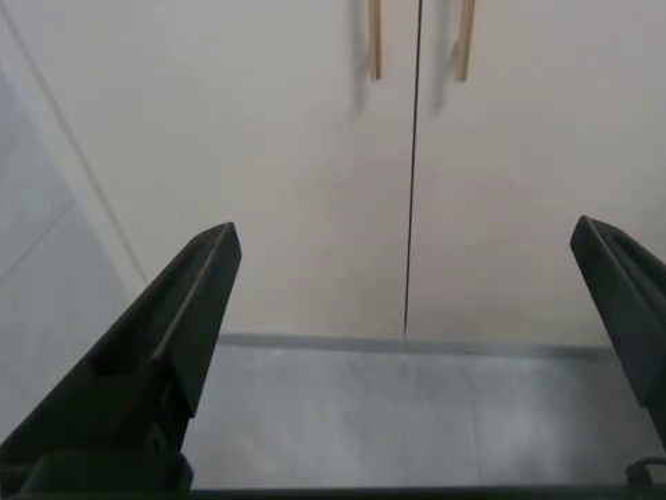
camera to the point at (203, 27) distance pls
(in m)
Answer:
~0.446 metres
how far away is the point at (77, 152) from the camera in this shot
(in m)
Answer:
~0.565 metres
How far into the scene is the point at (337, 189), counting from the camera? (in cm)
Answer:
~56.8 centimetres
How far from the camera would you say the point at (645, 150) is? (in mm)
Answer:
~479 millimetres
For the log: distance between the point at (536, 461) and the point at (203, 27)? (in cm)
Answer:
~79.3 centimetres
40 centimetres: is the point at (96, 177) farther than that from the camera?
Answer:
yes
